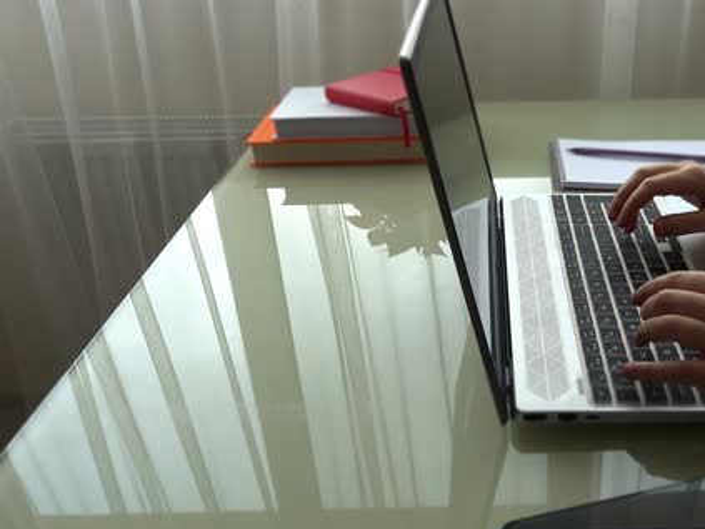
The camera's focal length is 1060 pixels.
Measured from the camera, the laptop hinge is 1.5 m away.
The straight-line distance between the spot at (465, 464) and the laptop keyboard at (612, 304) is 0.3 m.
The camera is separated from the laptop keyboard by 1.5 m.
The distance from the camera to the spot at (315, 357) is 1.4 m.
